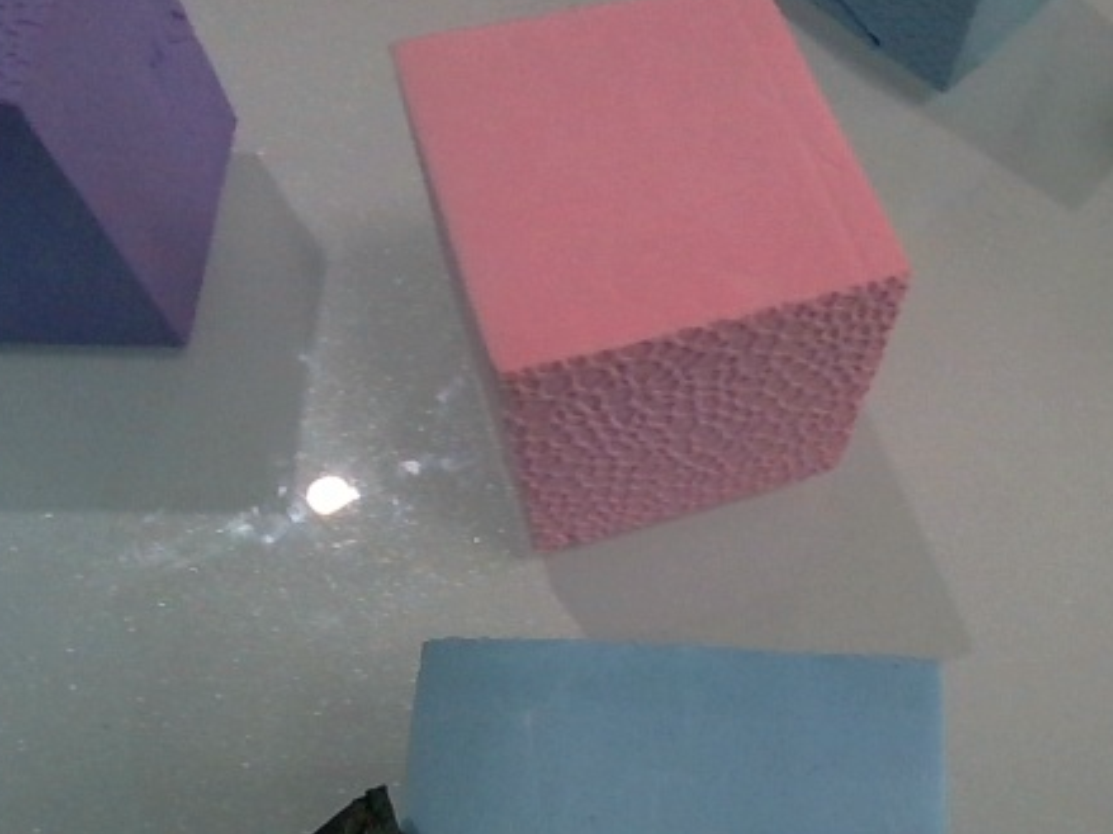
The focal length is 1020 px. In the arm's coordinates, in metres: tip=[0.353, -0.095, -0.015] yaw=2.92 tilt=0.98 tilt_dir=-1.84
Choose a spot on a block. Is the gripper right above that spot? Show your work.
Block: at (673, 237)
Spot straight below the gripper: (771, 792)
Error right in the image: about -0.012 m
Error up in the image: about 0.076 m
Image right, in the arm's axes = (cos(yaw), sin(yaw)) = (cos(2.92), sin(2.92)) = (-0.976, 0.220)
Image up, in the arm's axes = (-sin(yaw), cos(yaw)) = (-0.220, -0.976)
Move = error right * image right + error up * image up = -0.012 * (-0.976, 0.220) + 0.076 * (-0.220, -0.976) = (-0.005, -0.077) m
New position = tip + move = (0.353, -0.095) + (-0.005, -0.077) = (0.348, -0.172) m
Length of the move = sqrt((-0.005)^2 + (-0.077)^2) = 0.077 m
Lined up (within 0.02 m)? 0.077 >= 0.02, so no
